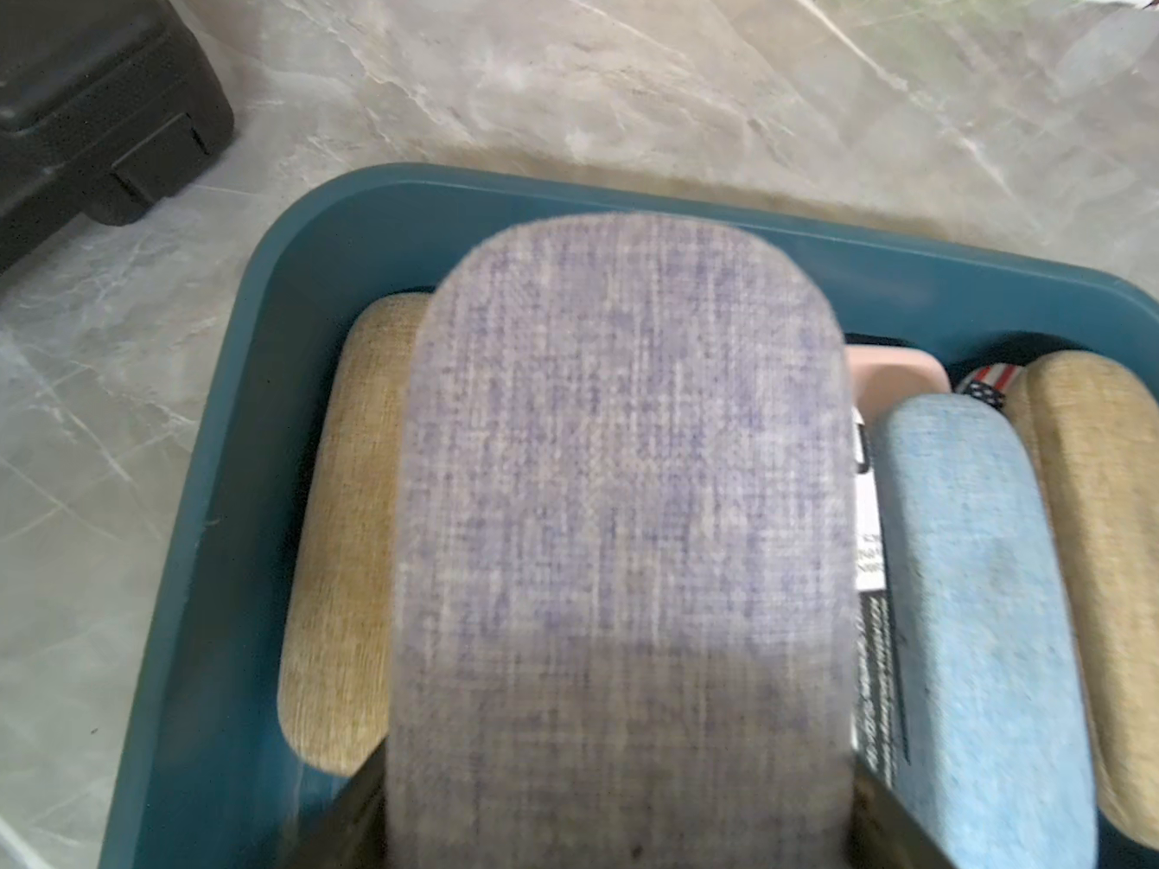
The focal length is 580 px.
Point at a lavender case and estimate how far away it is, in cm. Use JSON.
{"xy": [619, 502], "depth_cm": 6.7}
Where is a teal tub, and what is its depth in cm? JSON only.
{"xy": [219, 547], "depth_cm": 16.5}
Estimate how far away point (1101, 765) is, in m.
0.19
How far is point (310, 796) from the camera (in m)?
0.20
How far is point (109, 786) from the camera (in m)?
0.20
